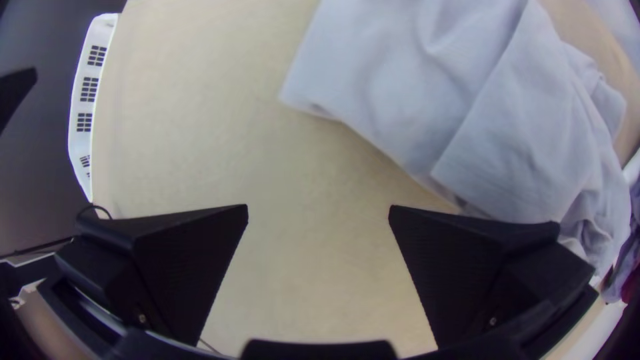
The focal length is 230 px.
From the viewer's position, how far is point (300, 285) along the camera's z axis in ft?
0.68

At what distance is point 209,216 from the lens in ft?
0.23

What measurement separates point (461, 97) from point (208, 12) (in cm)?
28.1

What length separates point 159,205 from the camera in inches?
10.52

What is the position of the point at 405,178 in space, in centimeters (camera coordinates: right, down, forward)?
(6.7, 2.0, 17.2)

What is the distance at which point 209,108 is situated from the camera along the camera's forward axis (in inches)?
8.76

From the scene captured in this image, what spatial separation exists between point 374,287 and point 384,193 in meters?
0.09

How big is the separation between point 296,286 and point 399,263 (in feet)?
0.36

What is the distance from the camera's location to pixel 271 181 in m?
0.21

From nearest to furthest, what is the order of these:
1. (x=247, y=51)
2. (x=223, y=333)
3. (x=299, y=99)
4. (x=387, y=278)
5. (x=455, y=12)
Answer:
(x=455, y=12)
(x=299, y=99)
(x=387, y=278)
(x=247, y=51)
(x=223, y=333)

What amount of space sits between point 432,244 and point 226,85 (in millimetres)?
223

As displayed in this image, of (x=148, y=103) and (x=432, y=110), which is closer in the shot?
(x=432, y=110)

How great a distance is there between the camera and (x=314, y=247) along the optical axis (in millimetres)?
199

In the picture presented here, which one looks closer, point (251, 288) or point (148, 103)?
point (251, 288)

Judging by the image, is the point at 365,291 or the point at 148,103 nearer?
the point at 365,291

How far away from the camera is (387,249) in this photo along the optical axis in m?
0.18

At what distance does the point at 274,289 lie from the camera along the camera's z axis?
21.7 centimetres

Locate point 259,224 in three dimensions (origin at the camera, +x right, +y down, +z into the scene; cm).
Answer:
(-6.1, 7.1, 21.4)

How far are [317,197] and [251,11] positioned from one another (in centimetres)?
20.1

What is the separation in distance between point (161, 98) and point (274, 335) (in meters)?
0.35

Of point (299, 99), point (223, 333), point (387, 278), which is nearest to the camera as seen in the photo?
point (299, 99)

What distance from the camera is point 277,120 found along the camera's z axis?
0.655ft

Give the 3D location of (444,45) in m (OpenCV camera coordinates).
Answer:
(0.065, -0.057, 0.099)
